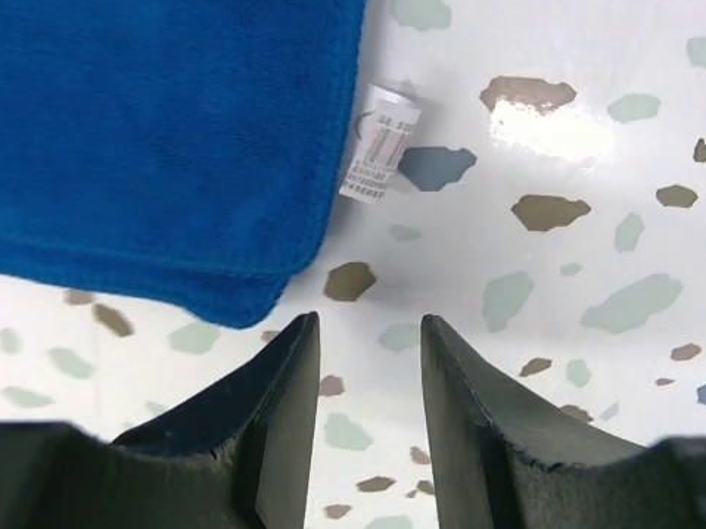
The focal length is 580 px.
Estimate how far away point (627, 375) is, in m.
0.178
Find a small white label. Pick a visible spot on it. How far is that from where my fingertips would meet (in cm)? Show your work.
Where the fingertips would meet: at (368, 329), depth ≈ 14.9 cm
Small white label: at (381, 161), depth ≈ 14.4 cm
Ahead = object depth - fingertip depth = 14.4 - 14.9 = -0.5 cm
Right of the fingertips ≈ 0.3 cm
Down from the fingertips ≈ -4.2 cm
Distance = sqrt(ahead^2 + right^2 + down^2) = sqrt((-0.5)^2 + 0.3^2 + (-4.2)^2) = 4.2 cm
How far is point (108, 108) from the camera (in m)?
0.136
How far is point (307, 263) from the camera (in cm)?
15.1
